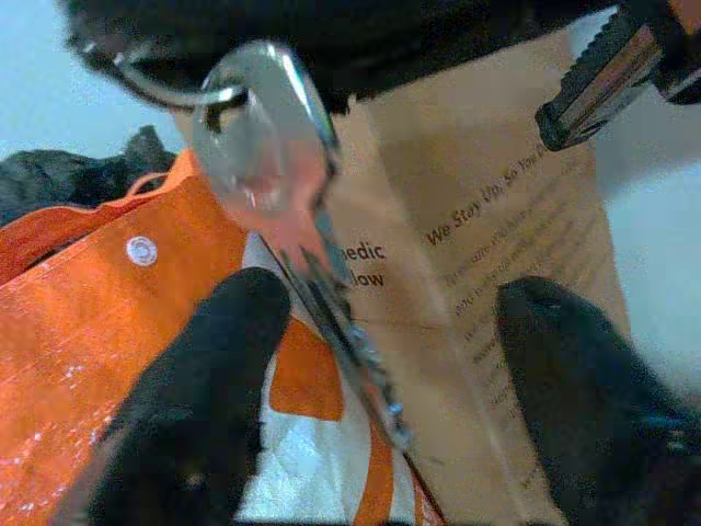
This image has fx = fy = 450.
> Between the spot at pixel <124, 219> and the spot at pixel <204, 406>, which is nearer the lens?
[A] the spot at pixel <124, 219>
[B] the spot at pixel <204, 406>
B
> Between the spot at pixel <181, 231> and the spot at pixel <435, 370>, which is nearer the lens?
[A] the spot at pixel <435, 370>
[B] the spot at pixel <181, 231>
B
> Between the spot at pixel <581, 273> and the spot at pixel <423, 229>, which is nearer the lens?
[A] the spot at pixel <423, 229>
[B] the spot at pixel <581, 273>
A
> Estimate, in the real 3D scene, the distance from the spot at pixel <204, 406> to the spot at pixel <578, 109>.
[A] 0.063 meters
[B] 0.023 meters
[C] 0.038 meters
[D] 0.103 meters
D
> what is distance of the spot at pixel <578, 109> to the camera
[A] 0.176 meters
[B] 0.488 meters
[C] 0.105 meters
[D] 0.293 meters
C
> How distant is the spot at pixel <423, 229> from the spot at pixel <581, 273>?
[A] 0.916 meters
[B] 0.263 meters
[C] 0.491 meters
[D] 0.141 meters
D
